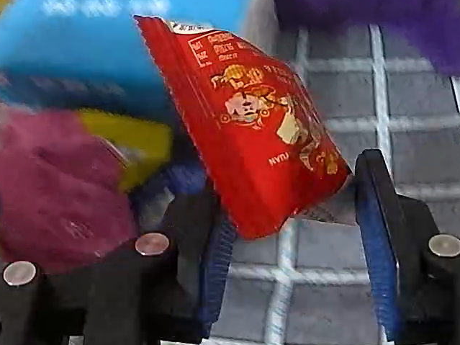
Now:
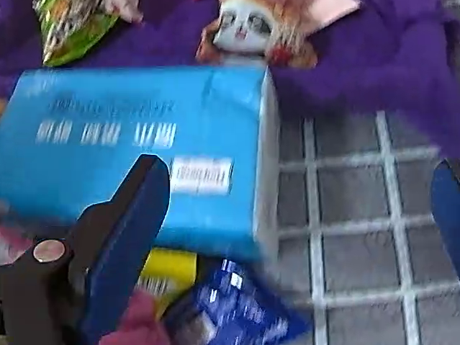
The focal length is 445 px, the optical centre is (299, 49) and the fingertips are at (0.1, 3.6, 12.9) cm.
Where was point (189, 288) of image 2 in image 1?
[160, 165]
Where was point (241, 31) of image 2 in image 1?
out of view
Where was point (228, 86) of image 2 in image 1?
out of view
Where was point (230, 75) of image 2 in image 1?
out of view
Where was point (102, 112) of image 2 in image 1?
out of view
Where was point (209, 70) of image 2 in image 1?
out of view
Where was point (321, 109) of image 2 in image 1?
[317, 21]
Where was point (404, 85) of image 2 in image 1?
out of view
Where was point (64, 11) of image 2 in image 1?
out of view
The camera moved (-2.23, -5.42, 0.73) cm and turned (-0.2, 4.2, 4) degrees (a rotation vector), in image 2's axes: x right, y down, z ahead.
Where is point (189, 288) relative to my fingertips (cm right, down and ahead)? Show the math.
Match in image 1: (160, 165)
Lens distortion: too large to triangulate
Estimated depth ≈ 18.1 cm
Right of the camera ≈ -5.1 cm
Down from the camera ≈ 11.1 cm
From the fingertips = (right, down, depth) - fingertips = (-5.1, 11.1, 18.1) - (0.1, 3.6, 12.9) = (-5.2, 7.5, 5.2) cm
Between the fingers? no
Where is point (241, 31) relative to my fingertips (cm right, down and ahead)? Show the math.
Match in image 1: out of view, so can't triangulate
Estimated depth ≈ 25.9 cm
Right of the camera = (x - centre x) × depth / focal length = (241 - 299) × 25.9 / 445 = -3.4 cm
Down from the camera = (y - centre y) × depth / focal length = (31 - 49) × 25.9 / 445 = -1.0 cm
From the fingertips = (right, down, depth) - fingertips = (-3.4, -1.0, 25.9) - (0.1, 3.6, 12.9) = (-3.5, -4.6, 13.0) cm
Between the fingers? no
